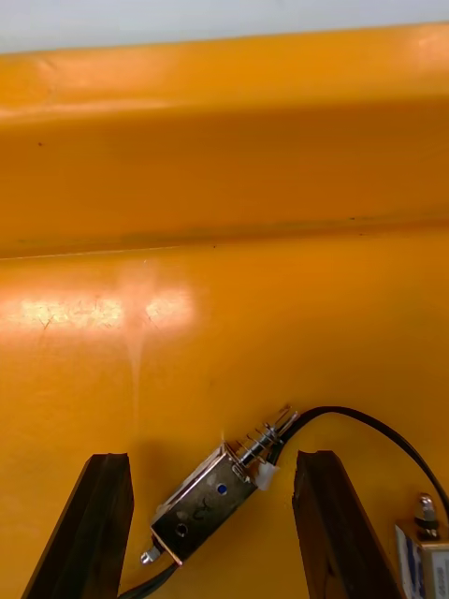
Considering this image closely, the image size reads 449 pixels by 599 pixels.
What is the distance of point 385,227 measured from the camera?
126 millimetres

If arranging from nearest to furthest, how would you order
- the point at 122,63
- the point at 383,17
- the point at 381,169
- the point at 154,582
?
the point at 122,63 < the point at 381,169 < the point at 154,582 < the point at 383,17

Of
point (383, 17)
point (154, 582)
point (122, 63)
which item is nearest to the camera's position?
point (122, 63)

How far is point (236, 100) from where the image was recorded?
0.212ft

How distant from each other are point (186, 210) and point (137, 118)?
0.04 metres

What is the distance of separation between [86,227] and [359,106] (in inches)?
3.13

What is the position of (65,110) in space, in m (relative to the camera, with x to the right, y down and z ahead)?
(-0.027, -0.032, 0.065)

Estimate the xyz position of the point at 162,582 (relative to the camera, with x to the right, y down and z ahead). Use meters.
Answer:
(-0.016, 0.088, 0.110)

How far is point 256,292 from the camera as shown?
0.13 m

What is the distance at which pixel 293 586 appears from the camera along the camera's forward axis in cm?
11.1

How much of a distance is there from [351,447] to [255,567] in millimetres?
47

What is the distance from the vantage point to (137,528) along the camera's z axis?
11.5cm

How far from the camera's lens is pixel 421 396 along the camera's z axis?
0.12m

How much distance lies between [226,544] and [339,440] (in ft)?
0.16

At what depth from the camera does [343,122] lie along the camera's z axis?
0.07 m

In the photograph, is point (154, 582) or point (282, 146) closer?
point (282, 146)

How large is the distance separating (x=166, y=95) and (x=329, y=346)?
9.1 cm

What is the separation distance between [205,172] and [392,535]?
0.12m

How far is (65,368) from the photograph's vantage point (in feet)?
0.40

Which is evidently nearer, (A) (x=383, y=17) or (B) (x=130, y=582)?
(B) (x=130, y=582)

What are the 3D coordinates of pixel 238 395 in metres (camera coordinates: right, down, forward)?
(0.008, 0.034, 0.121)

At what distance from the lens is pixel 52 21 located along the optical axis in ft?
0.49

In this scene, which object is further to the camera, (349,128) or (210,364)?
(210,364)
